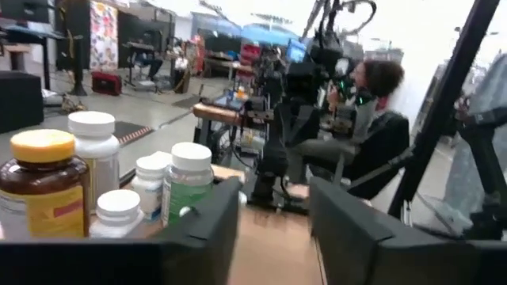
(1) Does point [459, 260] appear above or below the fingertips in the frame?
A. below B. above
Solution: A.
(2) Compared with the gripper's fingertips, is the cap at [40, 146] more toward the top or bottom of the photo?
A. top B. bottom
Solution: A.
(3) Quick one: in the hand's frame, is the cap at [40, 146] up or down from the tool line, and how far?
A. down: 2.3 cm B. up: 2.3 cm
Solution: A.
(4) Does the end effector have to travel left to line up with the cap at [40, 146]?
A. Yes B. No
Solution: A.
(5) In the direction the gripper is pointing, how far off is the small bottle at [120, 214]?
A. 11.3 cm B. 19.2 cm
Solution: A.
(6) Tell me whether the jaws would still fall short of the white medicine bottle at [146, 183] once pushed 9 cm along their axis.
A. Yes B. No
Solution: A.
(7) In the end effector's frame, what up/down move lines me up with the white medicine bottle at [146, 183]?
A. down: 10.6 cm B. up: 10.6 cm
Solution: A.
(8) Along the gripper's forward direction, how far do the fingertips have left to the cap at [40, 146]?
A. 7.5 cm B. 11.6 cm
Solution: B.
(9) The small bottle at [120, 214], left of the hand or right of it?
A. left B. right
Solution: A.
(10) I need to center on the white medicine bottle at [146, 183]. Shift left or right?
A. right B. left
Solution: B.
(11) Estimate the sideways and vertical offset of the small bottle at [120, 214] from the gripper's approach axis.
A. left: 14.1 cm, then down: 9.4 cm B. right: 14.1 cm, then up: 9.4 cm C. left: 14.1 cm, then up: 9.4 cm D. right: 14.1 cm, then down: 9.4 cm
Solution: A.
